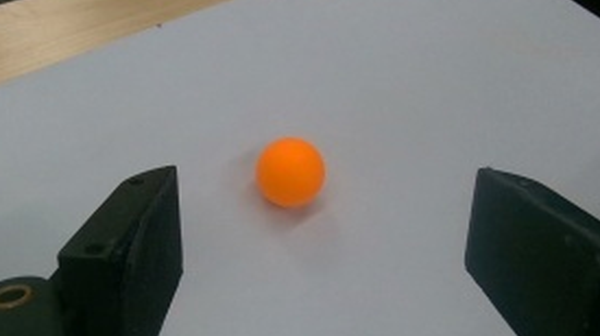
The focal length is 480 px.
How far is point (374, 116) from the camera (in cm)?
34.6
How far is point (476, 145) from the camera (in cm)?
34.8
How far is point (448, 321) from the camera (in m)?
0.265
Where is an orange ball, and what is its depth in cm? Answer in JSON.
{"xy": [291, 166], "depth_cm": 26.5}
